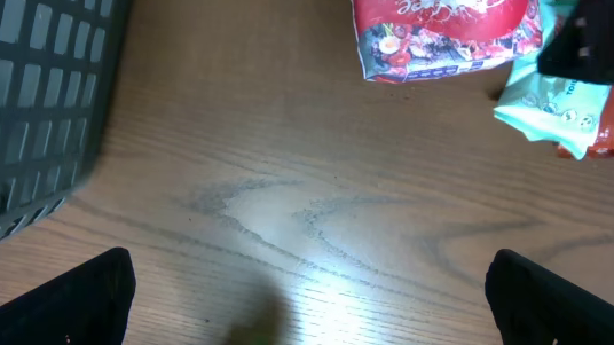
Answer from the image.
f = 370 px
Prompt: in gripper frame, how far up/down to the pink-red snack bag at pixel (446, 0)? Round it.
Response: up 0.04 m

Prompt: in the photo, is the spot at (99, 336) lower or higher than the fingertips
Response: lower

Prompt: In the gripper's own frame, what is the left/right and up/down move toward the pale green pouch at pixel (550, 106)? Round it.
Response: right 0.18 m, down 0.03 m

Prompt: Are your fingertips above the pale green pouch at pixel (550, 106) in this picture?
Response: no

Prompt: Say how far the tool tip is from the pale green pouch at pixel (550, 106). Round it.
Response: 0.26 m

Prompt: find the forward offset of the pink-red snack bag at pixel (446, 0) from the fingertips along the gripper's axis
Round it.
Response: 0.21 m

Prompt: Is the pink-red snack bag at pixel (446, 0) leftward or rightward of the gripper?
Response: right

